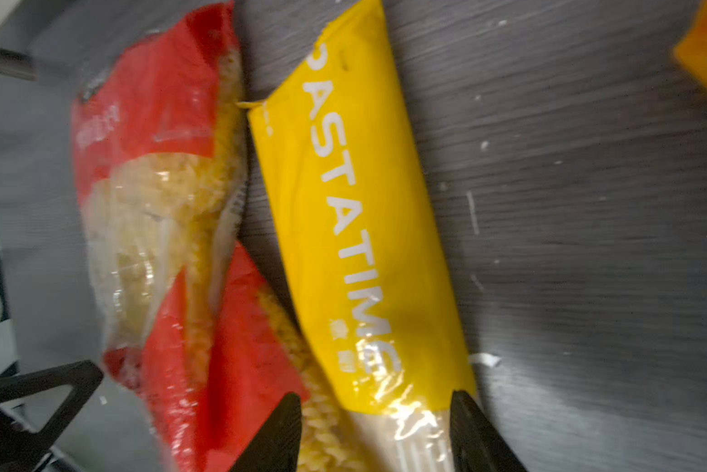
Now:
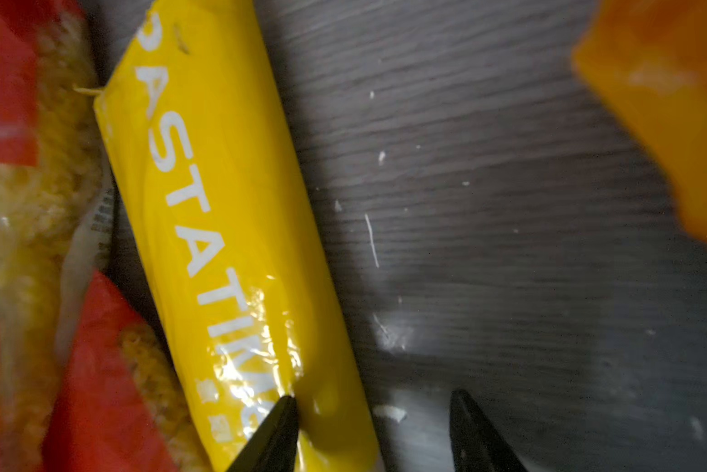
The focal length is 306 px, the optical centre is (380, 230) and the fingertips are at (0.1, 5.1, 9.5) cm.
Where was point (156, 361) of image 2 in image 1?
[282, 315]
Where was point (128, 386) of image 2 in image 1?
[267, 329]
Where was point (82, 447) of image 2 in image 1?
[236, 371]
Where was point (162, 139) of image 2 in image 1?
[323, 133]
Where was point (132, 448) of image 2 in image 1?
[274, 374]
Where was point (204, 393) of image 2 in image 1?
[336, 331]
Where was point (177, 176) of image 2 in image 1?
[332, 159]
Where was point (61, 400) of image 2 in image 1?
[218, 337]
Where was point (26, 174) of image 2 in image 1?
[206, 163]
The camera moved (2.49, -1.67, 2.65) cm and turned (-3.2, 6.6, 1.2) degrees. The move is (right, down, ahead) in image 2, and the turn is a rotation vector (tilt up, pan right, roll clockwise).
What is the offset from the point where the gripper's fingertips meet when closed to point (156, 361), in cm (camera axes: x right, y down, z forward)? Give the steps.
Match in image 1: (282, 315)
Lens distortion: small
With the camera's turn undone = (282, 315) rotated by (3.2, -6.6, -1.2) degrees = (245, 303)
Shift in x = 245 - 156 = 89 px
Pixels from centre = 245 - 380 = -135 px
Depth = (focal length · move right - pixels from centre · move ahead) / shift = (306 · 2.49 - (-135) · 2.65) / 89 = (761.94 - (-357.75)) / 89 = 1119.69 / 89 = 12.6 cm
Right of the camera ≈ -9.2 cm
Down from the camera ≈ 5.0 cm
From the fingertips = (right, down, depth) - fingertips = (-9.2, 5.0, 12.6) - (0.1, 5.1, 9.5) = (-9.3, -0.1, 3.1) cm
Between the fingers? no
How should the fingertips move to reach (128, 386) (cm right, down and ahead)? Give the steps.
Match in image 1: (267, 329)
Lens distortion: small
With the camera's turn undone = (267, 329) rotated by (3.2, -6.6, -1.2) degrees = (229, 318)
Shift in x = 229 - 128 = 101 px
Pixels from centre = 229 - 380 = -151 px
Depth = (focal length · move right - pixels from centre · move ahead) / shift = (306 · 2.49 - (-151) · 2.65) / 101 = (761.94 - (-400.15)) / 101 = 1162.09 / 101 = 11.5 cm
Right of the camera ≈ -9.5 cm
Down from the camera ≈ 5.5 cm
From the fingertips = (right, down, depth) - fingertips = (-9.5, 5.5, 11.5) - (0.1, 5.1, 9.5) = (-9.6, 0.4, 2.0) cm
Between the fingers? no
